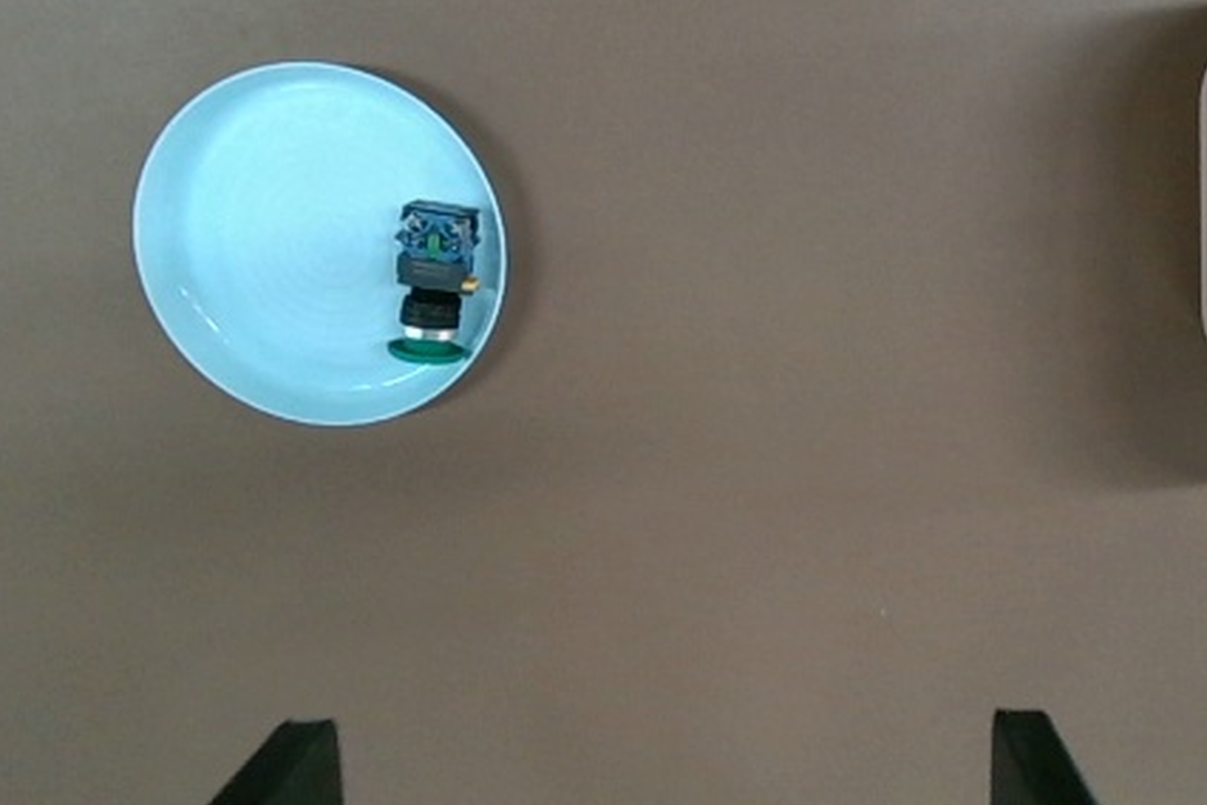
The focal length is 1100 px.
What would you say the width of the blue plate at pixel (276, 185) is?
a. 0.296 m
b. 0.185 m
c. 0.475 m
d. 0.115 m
b. 0.185 m
